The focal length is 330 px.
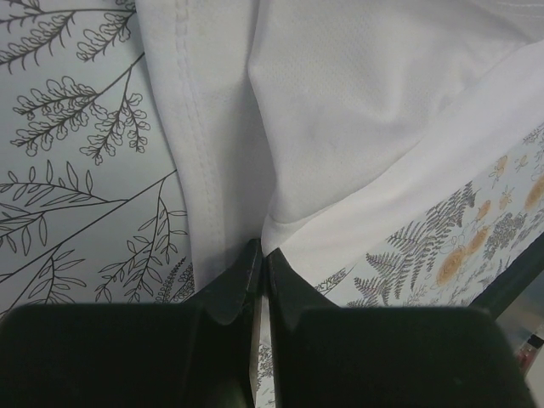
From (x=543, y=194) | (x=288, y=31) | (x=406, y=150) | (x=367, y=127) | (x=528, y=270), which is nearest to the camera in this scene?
(x=288, y=31)

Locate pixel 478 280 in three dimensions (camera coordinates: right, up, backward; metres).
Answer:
(0.236, -0.081, -0.366)

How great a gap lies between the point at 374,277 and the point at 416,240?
0.04 m

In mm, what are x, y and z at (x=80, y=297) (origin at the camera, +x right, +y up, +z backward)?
(-65, -32, -117)

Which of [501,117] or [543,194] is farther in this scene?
[543,194]

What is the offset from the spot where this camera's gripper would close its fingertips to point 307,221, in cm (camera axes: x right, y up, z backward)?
(2.1, 1.1, -0.7)

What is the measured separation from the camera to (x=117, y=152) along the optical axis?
0.338 feet

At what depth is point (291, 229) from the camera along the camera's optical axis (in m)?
0.15

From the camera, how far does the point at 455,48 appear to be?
0.17m

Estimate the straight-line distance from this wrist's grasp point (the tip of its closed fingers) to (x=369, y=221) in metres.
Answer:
0.07

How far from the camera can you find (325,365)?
30 mm

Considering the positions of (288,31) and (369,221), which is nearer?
(288,31)

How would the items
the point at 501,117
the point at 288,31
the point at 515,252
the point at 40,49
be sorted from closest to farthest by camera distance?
the point at 40,49 → the point at 288,31 → the point at 501,117 → the point at 515,252

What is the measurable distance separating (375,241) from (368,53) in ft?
0.36

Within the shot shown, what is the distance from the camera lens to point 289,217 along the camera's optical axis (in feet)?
0.47

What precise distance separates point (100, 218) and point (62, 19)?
0.187ft

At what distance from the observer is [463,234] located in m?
0.29

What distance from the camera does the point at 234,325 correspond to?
41mm

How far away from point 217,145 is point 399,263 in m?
0.18

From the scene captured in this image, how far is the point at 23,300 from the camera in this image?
0.348 ft

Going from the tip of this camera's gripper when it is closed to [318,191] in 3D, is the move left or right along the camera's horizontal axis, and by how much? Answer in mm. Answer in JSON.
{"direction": "right", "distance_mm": 24}

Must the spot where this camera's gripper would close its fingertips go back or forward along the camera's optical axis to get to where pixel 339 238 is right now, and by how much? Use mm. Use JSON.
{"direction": "forward", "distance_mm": 31}

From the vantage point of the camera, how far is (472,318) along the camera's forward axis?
34 millimetres

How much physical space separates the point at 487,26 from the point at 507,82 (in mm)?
55

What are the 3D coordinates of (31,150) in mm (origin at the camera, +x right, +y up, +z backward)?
(-64, 16, -90)

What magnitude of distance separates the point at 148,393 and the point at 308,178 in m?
0.12

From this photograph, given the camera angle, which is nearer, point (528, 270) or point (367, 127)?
point (367, 127)
